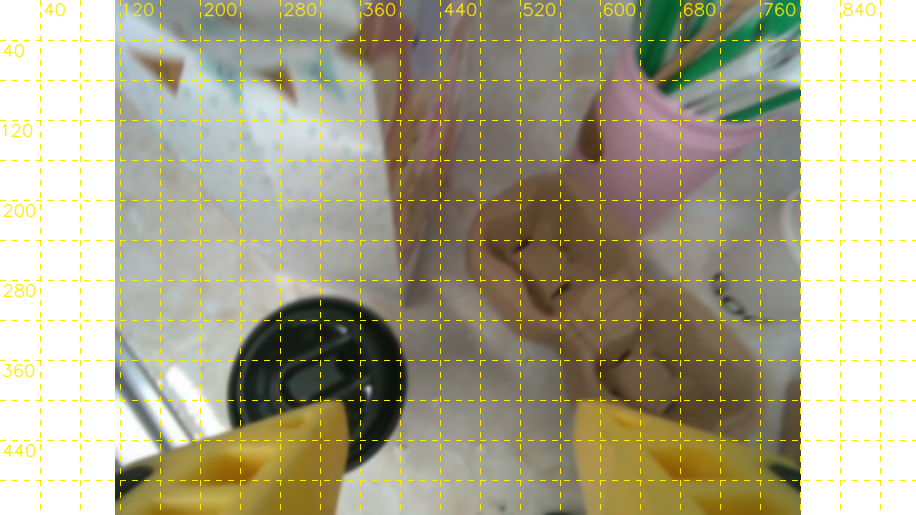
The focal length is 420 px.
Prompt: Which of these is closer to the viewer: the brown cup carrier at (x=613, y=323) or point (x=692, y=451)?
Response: That would be point (x=692, y=451).

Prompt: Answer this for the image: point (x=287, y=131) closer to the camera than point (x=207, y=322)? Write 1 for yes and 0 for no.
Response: 1

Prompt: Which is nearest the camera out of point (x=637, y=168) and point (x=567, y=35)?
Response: The nearer one is point (x=637, y=168).

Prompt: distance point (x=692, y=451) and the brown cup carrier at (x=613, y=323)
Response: About 7.9 inches apart.

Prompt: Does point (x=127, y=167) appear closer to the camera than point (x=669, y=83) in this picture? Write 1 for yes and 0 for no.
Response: 0

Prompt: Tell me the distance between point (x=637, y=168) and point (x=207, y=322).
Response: Straight line: 13.3 inches.

